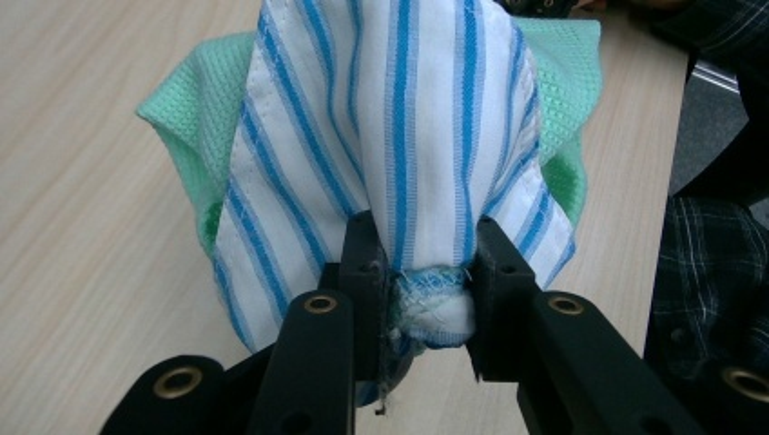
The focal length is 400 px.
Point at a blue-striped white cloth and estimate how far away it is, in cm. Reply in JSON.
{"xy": [389, 127], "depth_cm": 8.3}
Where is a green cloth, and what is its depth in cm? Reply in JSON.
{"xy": [191, 109], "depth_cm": 12.9}
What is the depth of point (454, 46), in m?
0.082
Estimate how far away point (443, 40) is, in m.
0.082
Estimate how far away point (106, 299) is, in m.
0.215
